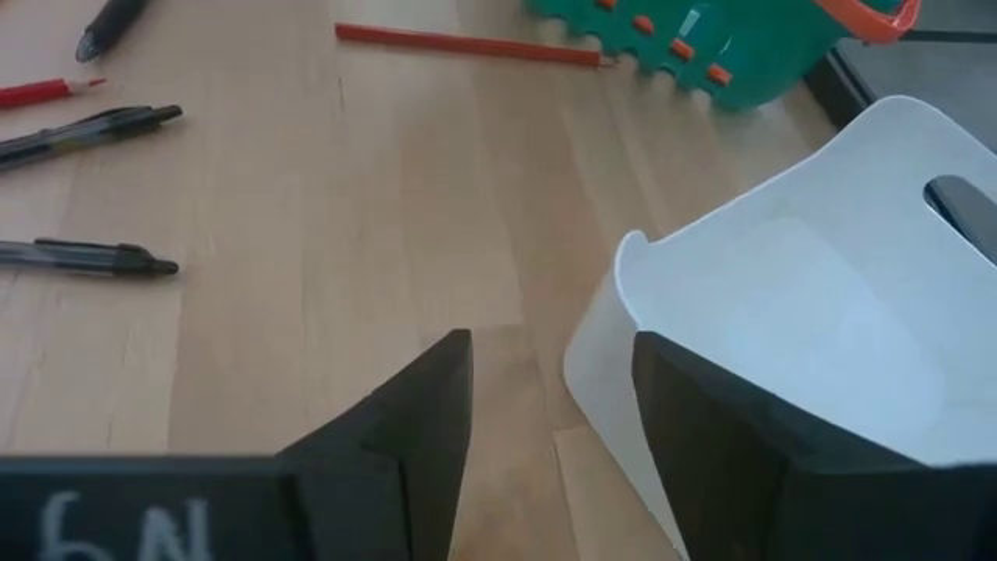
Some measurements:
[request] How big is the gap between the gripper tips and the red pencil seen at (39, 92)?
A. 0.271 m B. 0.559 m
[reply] A
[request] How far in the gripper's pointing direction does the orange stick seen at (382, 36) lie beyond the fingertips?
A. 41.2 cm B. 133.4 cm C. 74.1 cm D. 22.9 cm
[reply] D
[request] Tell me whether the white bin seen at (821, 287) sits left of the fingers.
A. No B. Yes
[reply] A
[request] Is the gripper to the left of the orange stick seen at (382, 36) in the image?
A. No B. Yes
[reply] A
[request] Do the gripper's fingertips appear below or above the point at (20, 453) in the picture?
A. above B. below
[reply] A
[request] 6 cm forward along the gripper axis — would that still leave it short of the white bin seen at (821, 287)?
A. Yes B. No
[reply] A
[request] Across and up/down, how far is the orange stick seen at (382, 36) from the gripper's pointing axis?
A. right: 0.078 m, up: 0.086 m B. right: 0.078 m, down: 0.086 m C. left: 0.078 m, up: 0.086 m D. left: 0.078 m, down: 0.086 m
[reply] C
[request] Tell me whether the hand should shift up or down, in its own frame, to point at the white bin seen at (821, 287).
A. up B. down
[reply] B
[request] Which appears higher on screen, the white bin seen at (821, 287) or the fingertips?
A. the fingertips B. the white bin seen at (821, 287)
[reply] B
